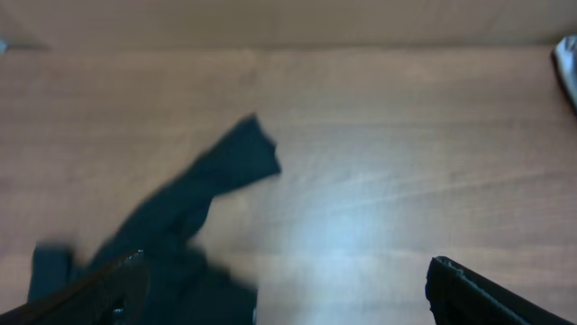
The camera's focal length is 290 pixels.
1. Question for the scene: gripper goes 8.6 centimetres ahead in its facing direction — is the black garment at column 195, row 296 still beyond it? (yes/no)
Yes
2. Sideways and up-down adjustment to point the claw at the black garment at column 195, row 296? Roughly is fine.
13 centimetres left and 27 centimetres down
